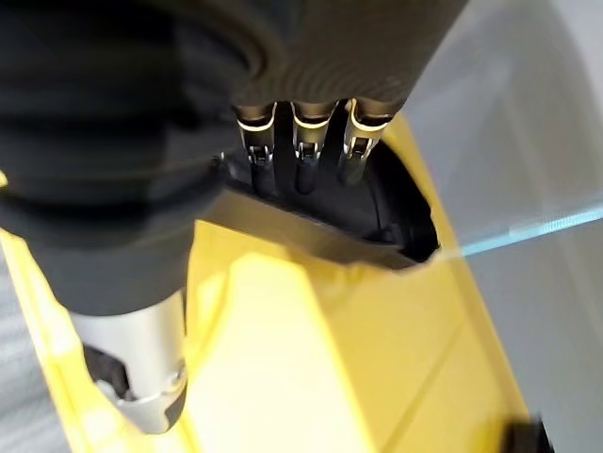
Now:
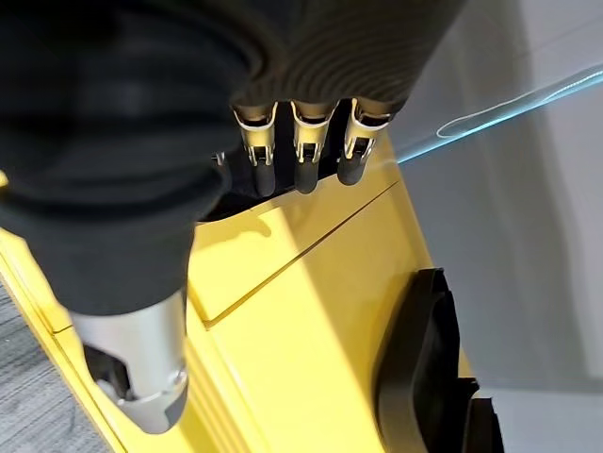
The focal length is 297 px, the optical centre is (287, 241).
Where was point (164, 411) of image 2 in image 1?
on the gripper
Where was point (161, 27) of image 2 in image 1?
on the gripper
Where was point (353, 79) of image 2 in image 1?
on the gripper
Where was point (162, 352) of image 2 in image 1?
on the gripper
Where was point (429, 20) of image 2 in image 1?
on the gripper
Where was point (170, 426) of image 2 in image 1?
on the gripper
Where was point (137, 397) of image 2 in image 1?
on the gripper
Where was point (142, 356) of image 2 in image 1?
on the gripper
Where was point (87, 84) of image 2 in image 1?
on the gripper
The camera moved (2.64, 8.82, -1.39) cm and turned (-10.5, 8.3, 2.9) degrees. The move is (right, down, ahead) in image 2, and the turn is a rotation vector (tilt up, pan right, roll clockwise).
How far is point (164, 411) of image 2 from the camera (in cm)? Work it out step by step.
In image 1: it moves with the camera, so can't triangulate
Depth ≈ 8.1 cm
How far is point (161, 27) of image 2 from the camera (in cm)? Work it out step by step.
In image 1: it moves with the camera, so can't triangulate
Depth ≈ 4.2 cm
